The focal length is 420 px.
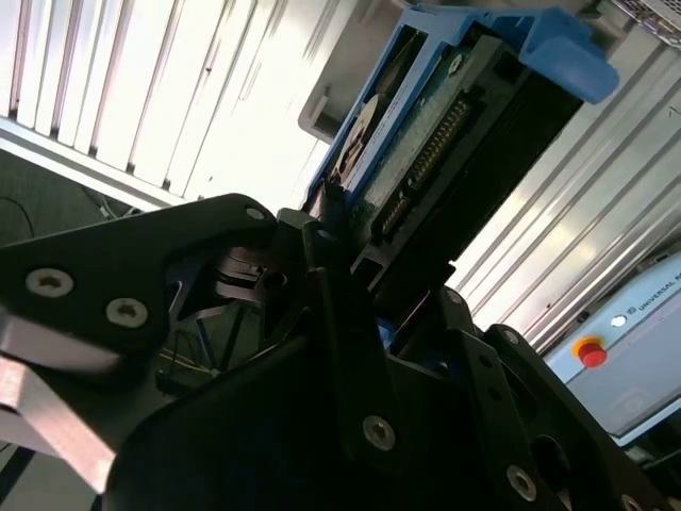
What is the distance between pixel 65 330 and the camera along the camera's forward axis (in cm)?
6.0

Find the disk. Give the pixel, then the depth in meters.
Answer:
[448, 139], 0.104 meters

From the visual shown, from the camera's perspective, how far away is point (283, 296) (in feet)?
0.373

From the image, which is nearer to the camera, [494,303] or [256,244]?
[256,244]

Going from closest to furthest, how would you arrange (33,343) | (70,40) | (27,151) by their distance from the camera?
(33,343) → (70,40) → (27,151)

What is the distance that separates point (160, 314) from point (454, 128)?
7.8 cm

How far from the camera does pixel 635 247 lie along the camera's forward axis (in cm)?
49.0

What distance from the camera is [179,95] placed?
0.412 m

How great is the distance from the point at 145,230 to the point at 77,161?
0.441 meters

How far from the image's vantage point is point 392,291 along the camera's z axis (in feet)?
0.399

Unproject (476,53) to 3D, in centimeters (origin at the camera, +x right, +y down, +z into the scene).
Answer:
(3.3, -4.8, 10.2)

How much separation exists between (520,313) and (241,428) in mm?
544

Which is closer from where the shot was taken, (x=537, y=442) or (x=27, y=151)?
(x=537, y=442)

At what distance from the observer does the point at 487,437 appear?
0.075 metres

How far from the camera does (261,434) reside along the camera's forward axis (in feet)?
0.208

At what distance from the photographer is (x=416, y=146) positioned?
114 mm

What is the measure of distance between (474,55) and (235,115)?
0.358 metres

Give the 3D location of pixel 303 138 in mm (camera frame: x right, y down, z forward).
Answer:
(-36, -117, 433)
